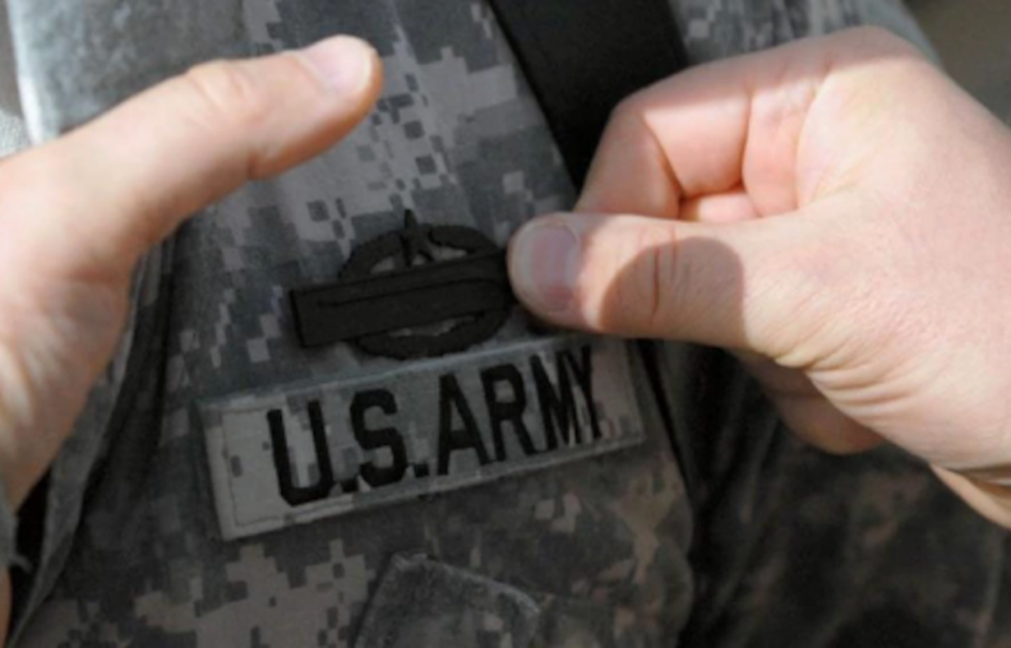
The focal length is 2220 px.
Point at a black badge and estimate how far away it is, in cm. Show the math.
Pixel: (411, 293)
Opposite edges: (296, 318), (506, 274)
Apparent span = √((506 − 296)² + (318 − 274)²) = 215 px
True span ≈ 4.8 cm
Distance from the camera = focal length × true span / apparent span = 2220 × 4.8 / 215 = 49.6 cm
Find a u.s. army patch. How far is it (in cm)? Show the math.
Pixel: (416, 429)
Opposite edges: (212, 474), (629, 388)
Apparent span = √((629 − 212)² + (474 − 388)²) = 426 px
True span ≈ 9.5 cm
Distance from the camera = focal length × true span / apparent span = 2220 × 9.5 / 426 = 49.5 cm
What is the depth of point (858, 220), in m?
0.500
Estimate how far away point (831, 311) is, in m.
0.495
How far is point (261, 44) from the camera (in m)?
0.500
